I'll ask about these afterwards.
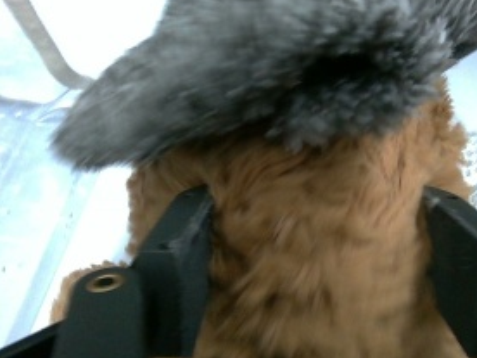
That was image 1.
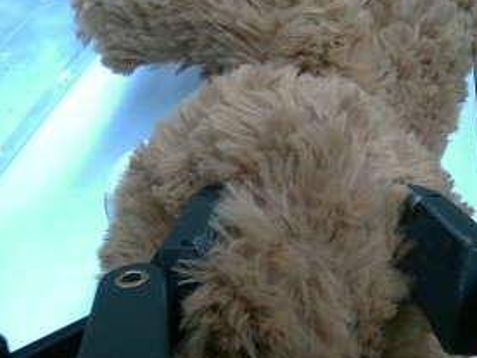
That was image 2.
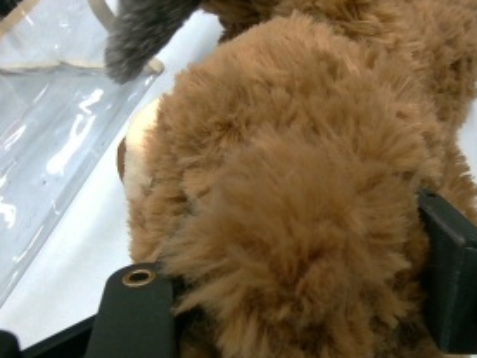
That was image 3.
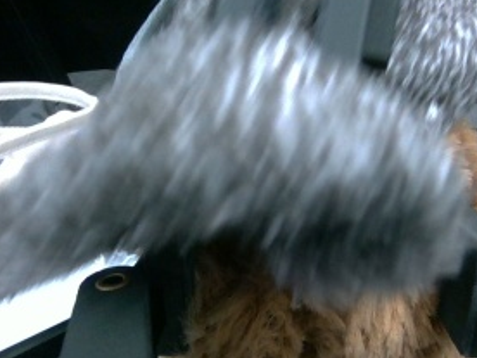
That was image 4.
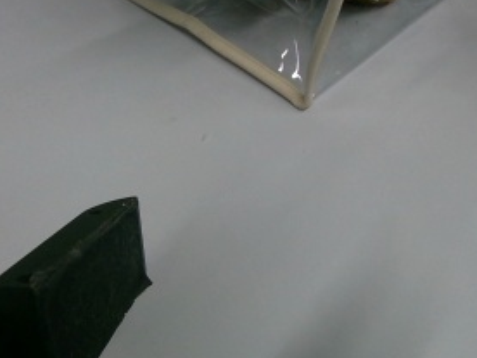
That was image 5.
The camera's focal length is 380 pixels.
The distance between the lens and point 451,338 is 16 cm.
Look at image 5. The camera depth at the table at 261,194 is 20 cm.
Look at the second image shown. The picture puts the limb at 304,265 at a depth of 8 cm.
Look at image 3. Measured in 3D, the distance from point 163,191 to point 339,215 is 4 cm.
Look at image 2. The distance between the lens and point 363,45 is 15 cm.
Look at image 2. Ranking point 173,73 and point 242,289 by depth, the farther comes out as point 173,73.
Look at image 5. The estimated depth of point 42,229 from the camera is 19 cm.
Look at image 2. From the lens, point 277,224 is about 8 cm away.
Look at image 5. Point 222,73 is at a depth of 26 cm.
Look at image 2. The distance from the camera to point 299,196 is 8 cm.
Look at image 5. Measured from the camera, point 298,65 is 27 cm away.
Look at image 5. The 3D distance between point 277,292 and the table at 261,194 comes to 6 cm.
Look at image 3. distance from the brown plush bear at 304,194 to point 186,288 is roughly 3 cm
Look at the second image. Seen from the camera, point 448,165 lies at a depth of 23 cm.
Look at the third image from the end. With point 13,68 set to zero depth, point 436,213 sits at -32 cm.
